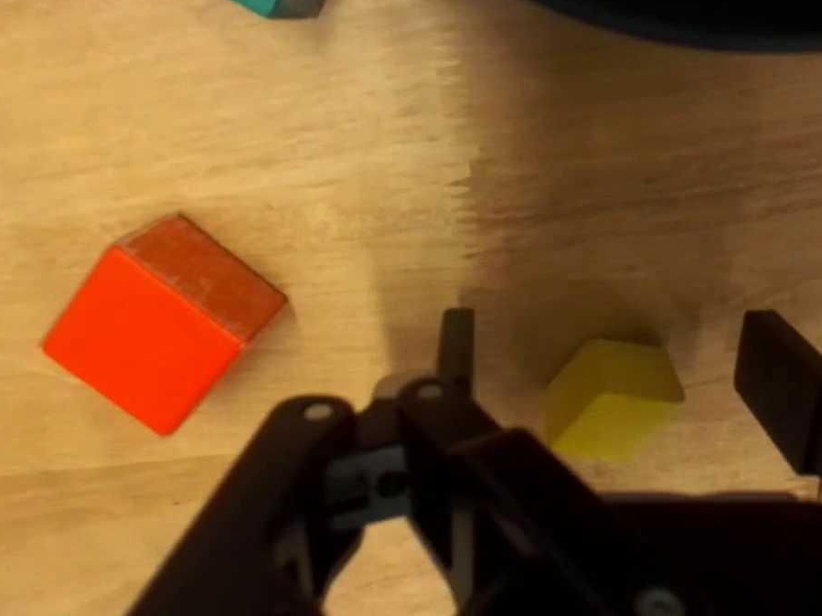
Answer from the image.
If I put my fingers on the left side of the red block at column 157, row 323, from the camera's view, are they between the red block at column 157, row 323 and the yellow block at column 613, row 401?
A) no B) yes
=> A)
Of the two upright gridlines in a rule-of-thirds overlay, which one, left or right, is more distant from the yellow block at column 613, row 401?
A) right B) left
=> B)
